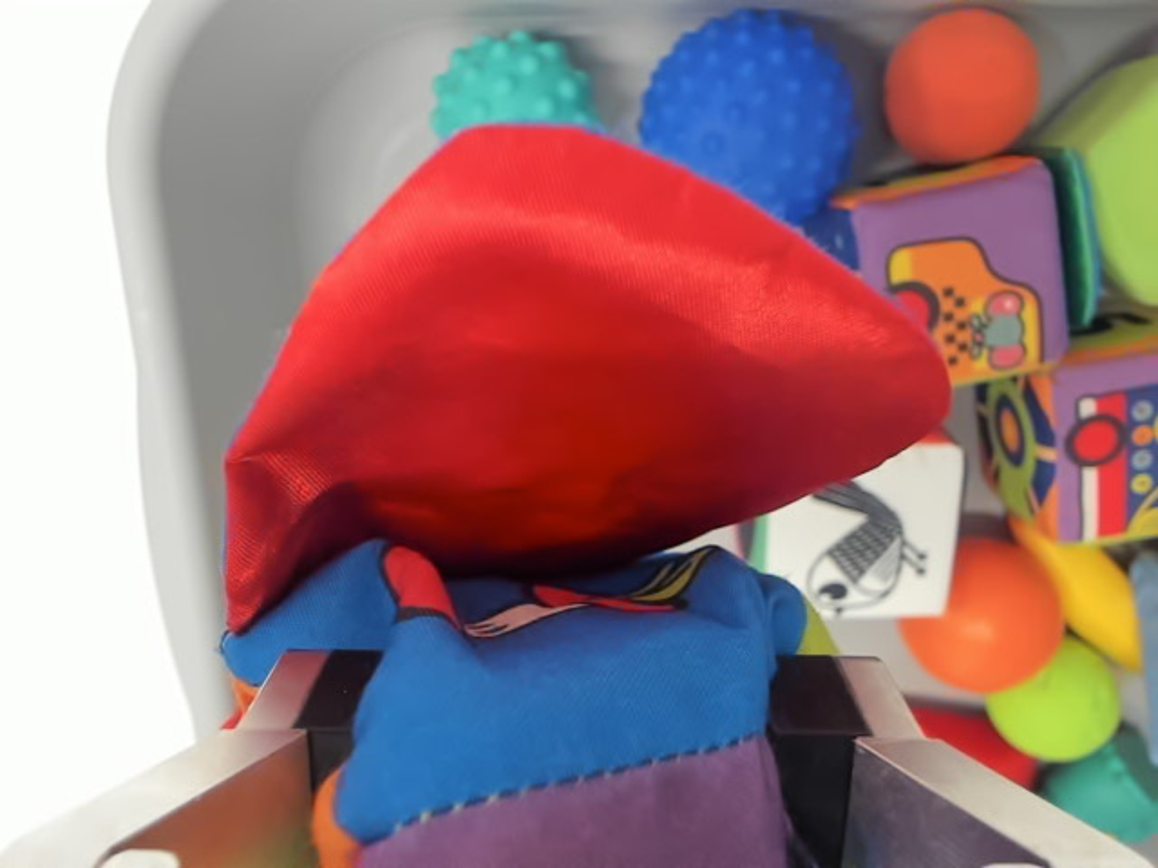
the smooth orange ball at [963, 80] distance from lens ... 14 in.
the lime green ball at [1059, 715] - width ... 2 in.
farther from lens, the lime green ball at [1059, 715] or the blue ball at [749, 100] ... The lime green ball.
